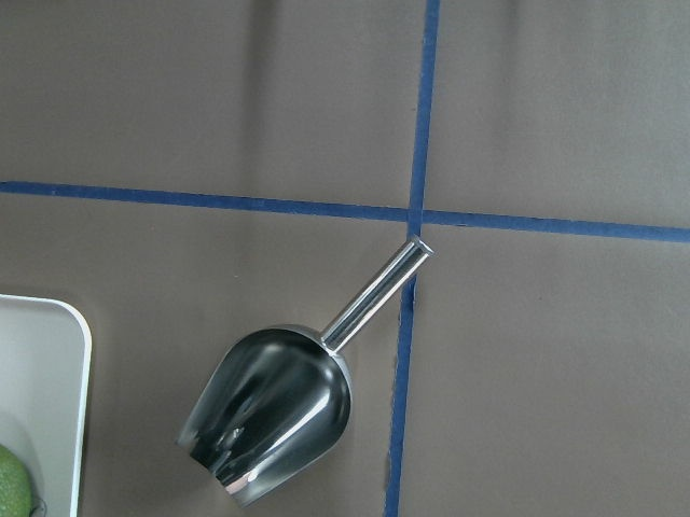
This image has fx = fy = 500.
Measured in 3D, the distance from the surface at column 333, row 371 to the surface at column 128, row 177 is 22.4 centimetres.
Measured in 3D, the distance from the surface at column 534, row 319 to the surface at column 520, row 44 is 20.4 centimetres.
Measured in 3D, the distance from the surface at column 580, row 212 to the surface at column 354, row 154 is 17.2 centimetres.
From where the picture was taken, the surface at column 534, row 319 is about 36.7 centimetres away.
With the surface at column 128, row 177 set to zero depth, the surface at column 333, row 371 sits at -5.8 centimetres.
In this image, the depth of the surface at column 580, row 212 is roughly 36.5 centimetres.
